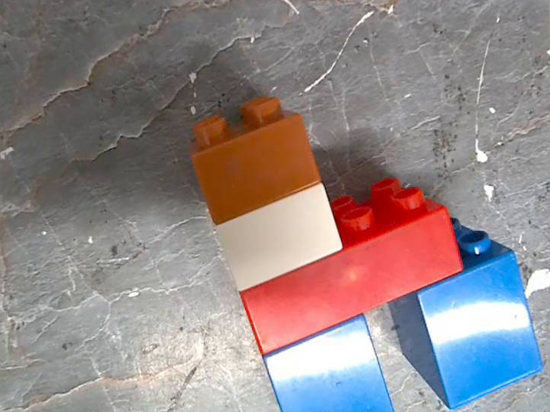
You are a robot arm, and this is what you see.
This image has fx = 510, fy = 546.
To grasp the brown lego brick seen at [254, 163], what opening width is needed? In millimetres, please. 21 mm
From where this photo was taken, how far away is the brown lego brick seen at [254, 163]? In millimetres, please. 136 mm
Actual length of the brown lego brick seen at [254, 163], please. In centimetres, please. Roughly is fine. 3 cm
